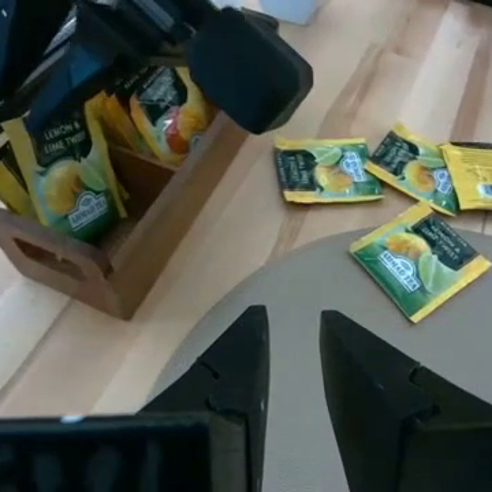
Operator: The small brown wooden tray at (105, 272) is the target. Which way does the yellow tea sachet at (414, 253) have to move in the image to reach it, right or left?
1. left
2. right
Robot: 1
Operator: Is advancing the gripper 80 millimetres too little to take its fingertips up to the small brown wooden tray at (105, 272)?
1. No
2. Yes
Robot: 2
